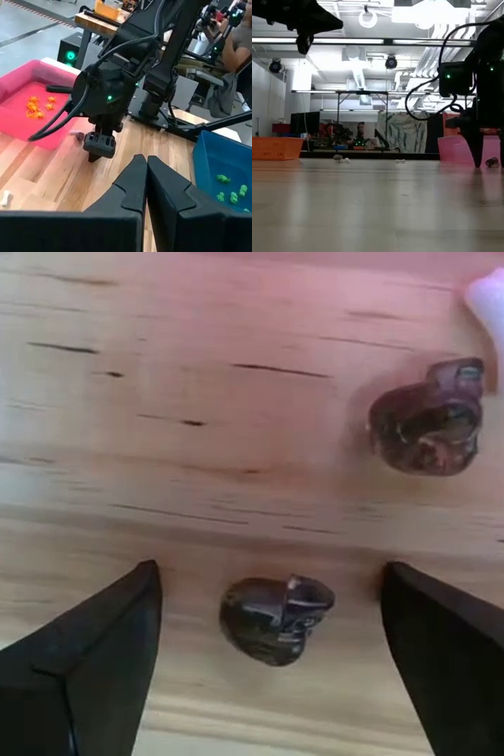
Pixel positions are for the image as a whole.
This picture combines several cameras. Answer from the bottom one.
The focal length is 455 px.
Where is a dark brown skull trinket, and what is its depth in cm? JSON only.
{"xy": [275, 619], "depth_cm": 10.1}
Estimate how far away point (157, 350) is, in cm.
9.0
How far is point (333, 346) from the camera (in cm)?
8.9
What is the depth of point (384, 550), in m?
0.102
